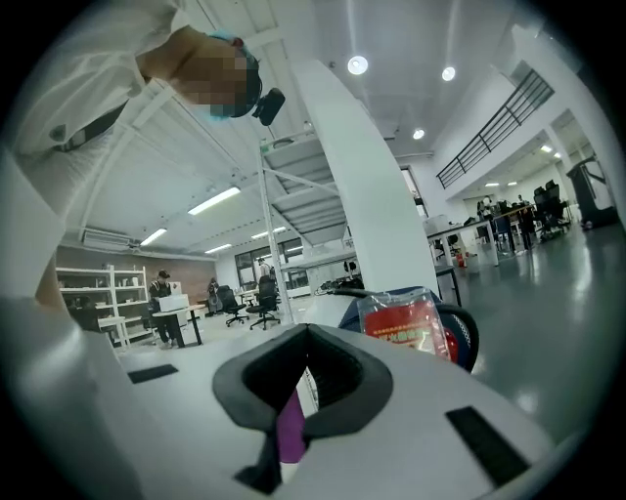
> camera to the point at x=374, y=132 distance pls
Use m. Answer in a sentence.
From where the picture was taken, the point at x=374, y=132 is about 0.53 meters away.
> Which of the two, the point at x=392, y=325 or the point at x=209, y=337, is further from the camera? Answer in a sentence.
Looking at the point at x=392, y=325 and the point at x=209, y=337, the one further back is the point at x=209, y=337.
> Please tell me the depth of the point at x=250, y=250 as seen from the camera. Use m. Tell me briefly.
The point at x=250, y=250 is at a depth of 4.84 meters.
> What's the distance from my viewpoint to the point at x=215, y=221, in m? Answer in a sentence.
By my estimate, the point at x=215, y=221 is 3.62 meters from the camera.
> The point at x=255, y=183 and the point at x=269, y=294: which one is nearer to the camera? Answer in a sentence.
When the point at x=255, y=183 and the point at x=269, y=294 are compared by distance to the camera, the closer is the point at x=255, y=183.
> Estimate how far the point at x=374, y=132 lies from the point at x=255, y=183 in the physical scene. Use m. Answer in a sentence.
Between the point at x=255, y=183 and the point at x=374, y=132, the distance is 2.43 meters.
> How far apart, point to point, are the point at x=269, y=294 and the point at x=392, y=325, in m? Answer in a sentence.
A straight line from the point at x=269, y=294 to the point at x=392, y=325 would be 3.22 meters long.
